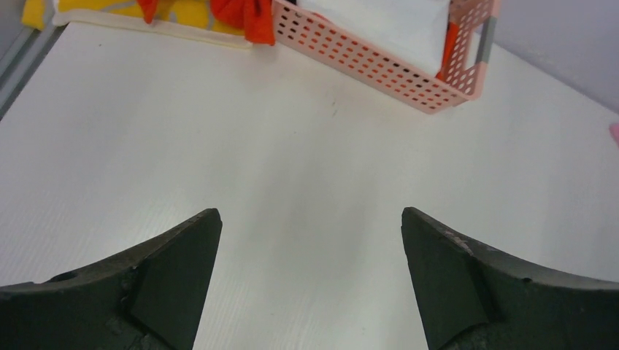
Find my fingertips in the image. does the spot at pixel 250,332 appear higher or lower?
lower

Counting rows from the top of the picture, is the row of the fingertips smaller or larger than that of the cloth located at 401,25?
larger

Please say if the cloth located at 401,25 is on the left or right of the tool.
right

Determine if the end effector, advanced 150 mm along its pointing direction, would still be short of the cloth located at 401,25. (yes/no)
yes

